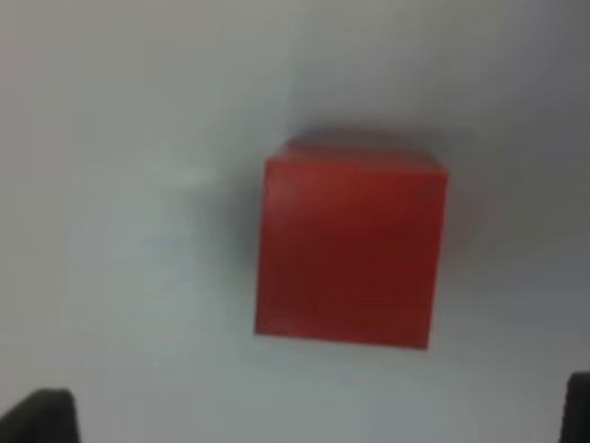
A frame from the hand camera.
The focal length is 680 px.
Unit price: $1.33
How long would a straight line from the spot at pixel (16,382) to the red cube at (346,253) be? 0.110 m
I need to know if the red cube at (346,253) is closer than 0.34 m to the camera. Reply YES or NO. YES
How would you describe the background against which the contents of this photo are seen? The background is a plain, pale grey or whitish surface.
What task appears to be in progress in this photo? Possibly picking up a red block
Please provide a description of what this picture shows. The picture shows a red cube-shaped block on a pale, plain surface, with dark gripper tips partly visible at the lower left and lower right edges.
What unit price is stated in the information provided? The stated unit price is $1.33.
